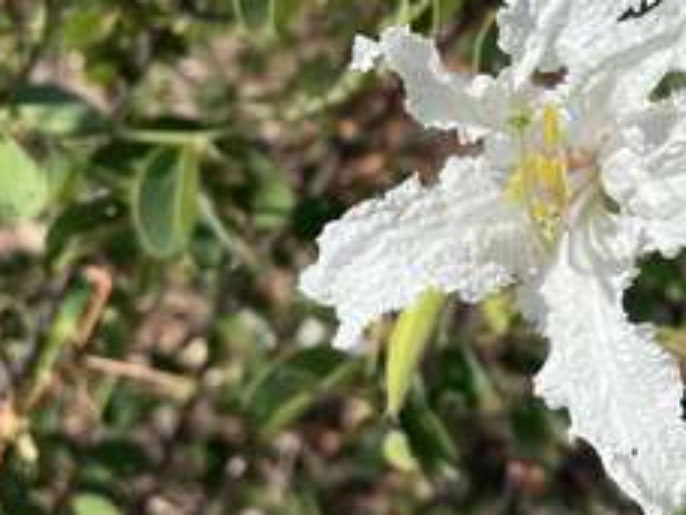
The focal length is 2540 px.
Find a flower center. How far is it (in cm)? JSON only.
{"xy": [543, 170], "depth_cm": 39.3}
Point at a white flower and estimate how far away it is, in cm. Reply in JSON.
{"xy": [567, 218], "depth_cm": 40.0}
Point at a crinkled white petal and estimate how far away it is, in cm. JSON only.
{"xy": [615, 374], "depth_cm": 39.2}
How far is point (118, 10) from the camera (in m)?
0.497
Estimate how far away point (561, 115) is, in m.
0.392
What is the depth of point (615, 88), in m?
0.389
